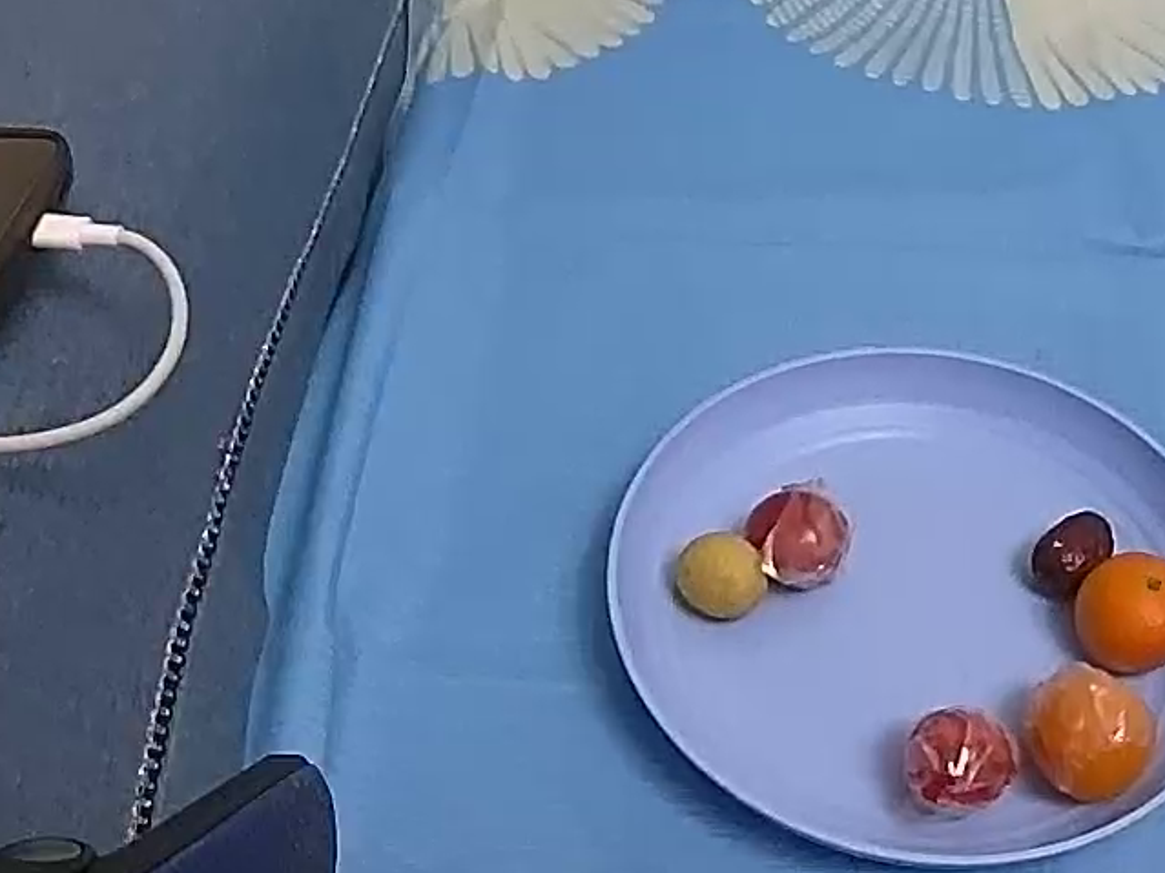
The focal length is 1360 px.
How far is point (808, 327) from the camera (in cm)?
53.0
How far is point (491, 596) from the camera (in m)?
0.428
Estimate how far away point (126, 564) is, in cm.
33.0
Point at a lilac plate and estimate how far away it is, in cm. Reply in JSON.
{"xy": [950, 463], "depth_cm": 46.8}
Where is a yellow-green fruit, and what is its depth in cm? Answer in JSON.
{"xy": [717, 571], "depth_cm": 41.3}
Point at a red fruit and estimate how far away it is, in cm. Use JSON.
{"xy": [961, 759], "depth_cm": 36.9}
